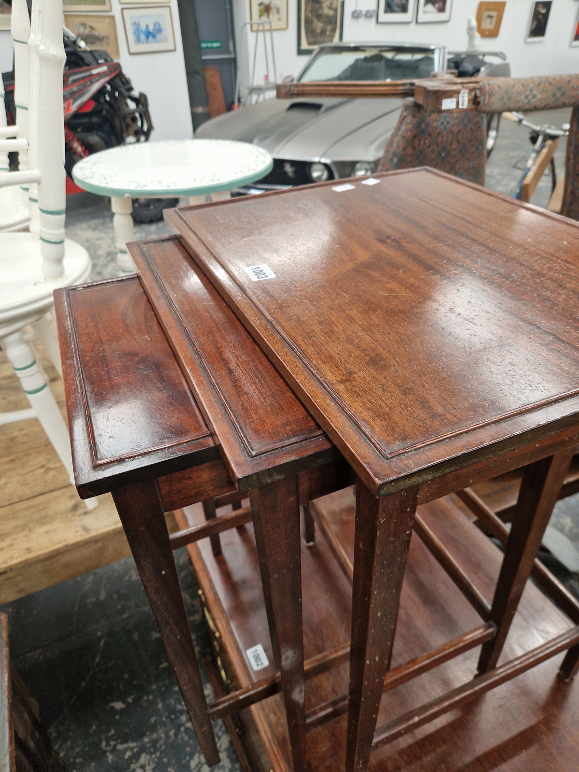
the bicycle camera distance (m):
4.77
